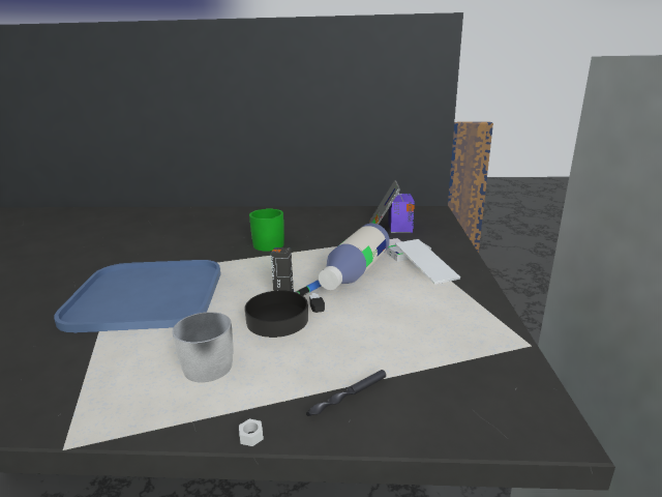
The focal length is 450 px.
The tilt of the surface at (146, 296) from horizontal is 0 degrees.
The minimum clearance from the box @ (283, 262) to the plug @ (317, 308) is 27 millimeters.
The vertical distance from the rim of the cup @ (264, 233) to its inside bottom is 54 millimeters.
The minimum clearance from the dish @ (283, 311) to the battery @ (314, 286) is 19 millimeters.
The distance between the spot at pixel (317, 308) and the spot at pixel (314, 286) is 63 millimeters.
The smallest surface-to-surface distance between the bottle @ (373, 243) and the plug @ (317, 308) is 12 millimeters.
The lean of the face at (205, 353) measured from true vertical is 2 degrees.
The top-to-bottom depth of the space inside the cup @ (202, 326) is 44 millimeters.
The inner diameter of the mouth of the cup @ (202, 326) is 55 millimeters.
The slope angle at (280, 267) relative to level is 90 degrees.
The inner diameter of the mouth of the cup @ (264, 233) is 51 millimeters.
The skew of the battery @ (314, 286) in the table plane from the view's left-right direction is 50 degrees.
